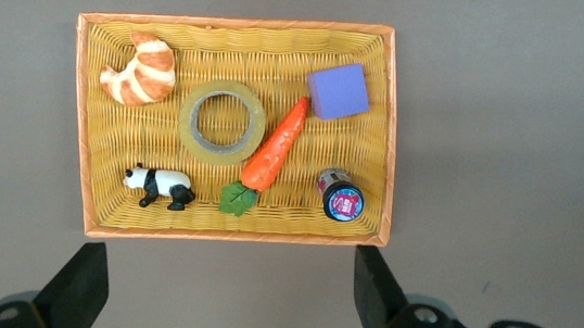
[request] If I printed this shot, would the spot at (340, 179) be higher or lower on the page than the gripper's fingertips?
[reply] higher
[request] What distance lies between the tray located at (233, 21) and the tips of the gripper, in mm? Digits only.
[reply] 392
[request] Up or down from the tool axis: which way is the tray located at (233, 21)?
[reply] up
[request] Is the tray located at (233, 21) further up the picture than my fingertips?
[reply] yes
